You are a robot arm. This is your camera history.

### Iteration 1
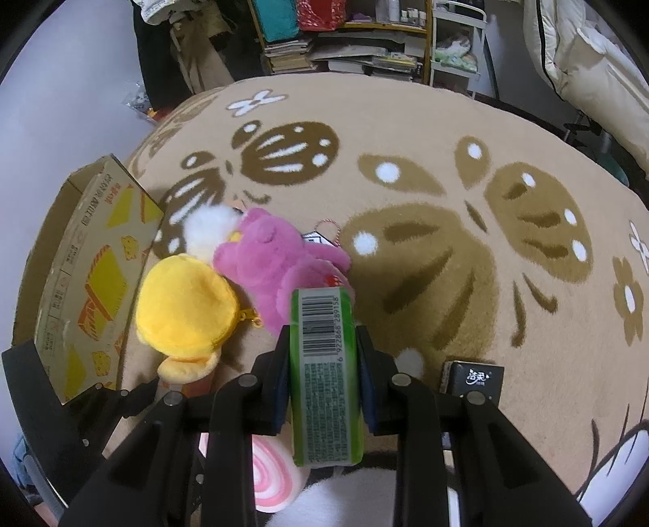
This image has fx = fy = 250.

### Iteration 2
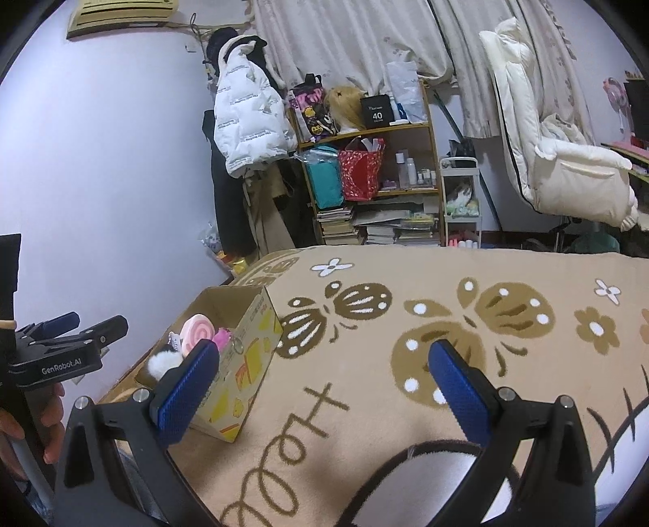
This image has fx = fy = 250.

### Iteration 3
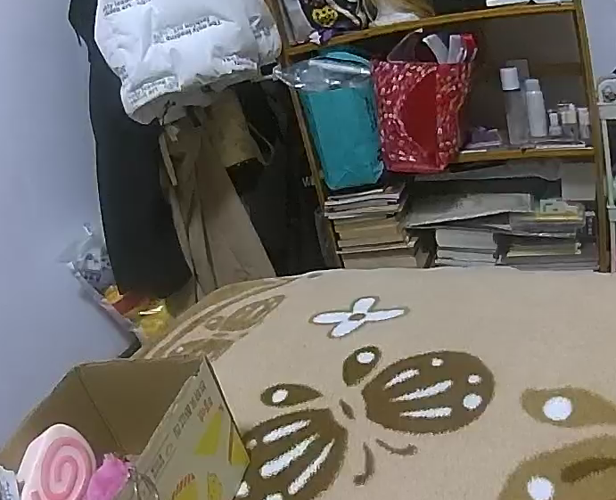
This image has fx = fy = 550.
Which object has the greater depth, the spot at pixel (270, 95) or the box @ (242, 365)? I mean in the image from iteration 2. The spot at pixel (270, 95).
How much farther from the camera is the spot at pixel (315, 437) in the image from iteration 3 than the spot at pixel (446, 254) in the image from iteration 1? 25 centimeters.
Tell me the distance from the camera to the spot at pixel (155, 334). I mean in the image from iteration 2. 112 centimeters.
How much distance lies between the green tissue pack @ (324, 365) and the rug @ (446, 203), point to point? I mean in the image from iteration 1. 19 centimeters.
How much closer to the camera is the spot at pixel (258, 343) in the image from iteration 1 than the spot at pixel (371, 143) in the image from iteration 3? 105 centimeters.
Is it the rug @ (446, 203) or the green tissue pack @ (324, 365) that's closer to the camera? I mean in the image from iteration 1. The green tissue pack.
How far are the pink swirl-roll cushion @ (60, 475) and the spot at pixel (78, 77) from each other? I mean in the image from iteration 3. 137 centimeters.
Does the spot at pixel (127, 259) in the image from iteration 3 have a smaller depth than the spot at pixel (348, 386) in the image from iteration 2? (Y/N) N.
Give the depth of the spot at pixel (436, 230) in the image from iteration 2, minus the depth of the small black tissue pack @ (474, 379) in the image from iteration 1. 109 centimeters.
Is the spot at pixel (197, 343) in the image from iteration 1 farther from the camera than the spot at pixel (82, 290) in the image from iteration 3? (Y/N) N.
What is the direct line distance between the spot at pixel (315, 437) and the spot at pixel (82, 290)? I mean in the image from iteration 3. 118 centimeters.
